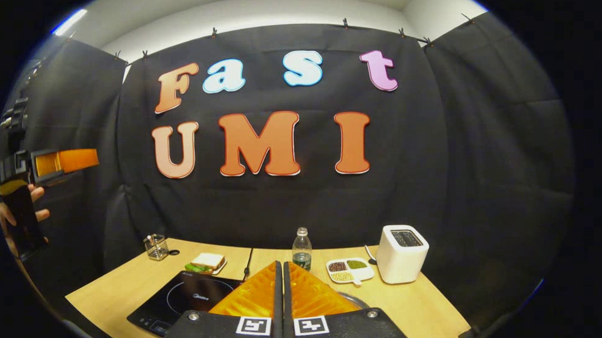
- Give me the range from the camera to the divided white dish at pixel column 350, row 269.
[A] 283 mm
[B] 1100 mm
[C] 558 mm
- C
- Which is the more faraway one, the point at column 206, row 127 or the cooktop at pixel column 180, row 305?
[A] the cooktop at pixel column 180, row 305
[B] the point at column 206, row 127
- B
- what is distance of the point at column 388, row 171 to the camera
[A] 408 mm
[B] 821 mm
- B
